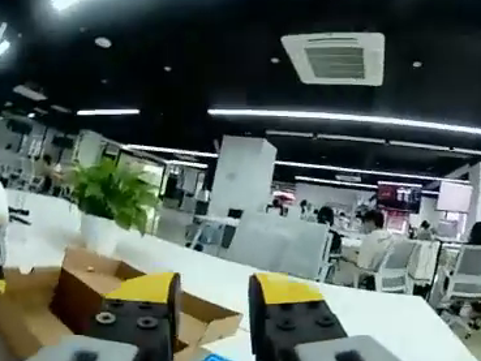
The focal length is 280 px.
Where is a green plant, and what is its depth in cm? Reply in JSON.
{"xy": [110, 192], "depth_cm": 86.3}
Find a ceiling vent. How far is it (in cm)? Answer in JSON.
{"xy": [330, 56], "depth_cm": 232.4}
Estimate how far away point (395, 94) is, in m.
2.745
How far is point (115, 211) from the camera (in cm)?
85.5
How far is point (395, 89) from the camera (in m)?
2.646
